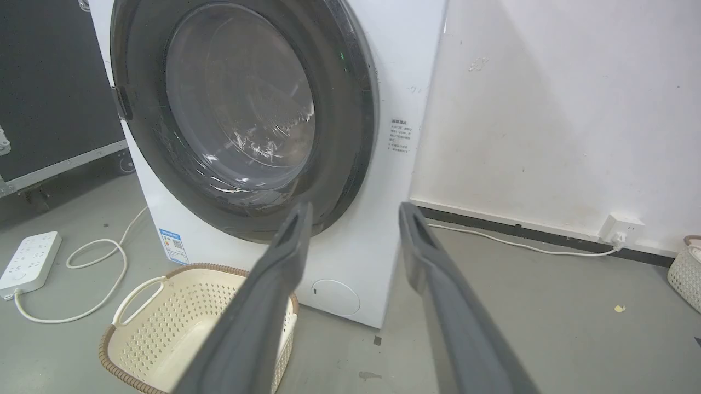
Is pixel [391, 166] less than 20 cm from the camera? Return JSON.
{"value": false}
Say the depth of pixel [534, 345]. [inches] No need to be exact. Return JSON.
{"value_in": 24}
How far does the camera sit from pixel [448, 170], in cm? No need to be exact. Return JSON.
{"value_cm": 93}
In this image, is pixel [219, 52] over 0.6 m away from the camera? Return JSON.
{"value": false}
